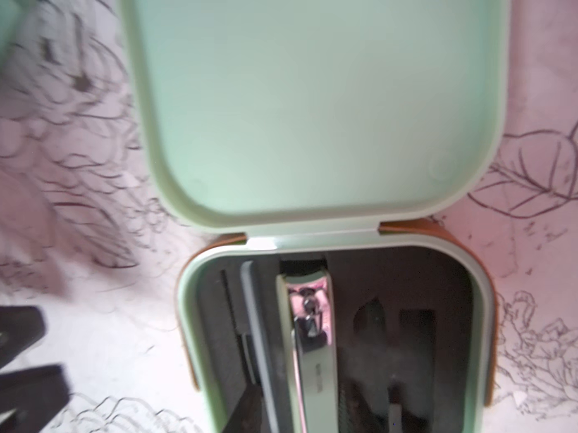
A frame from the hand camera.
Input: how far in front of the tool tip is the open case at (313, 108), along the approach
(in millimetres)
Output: 30 millimetres
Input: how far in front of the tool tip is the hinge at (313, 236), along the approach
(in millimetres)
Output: 19 millimetres
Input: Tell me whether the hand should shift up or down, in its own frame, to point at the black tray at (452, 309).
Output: up
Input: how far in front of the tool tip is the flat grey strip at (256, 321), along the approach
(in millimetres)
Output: 18 millimetres
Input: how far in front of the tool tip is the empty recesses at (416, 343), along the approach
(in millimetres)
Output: 13 millimetres
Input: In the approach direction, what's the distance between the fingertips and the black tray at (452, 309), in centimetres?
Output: 1.3 centimetres
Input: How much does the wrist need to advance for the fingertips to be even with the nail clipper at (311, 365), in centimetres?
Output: 0.9 centimetres
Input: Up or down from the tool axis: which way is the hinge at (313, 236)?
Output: up
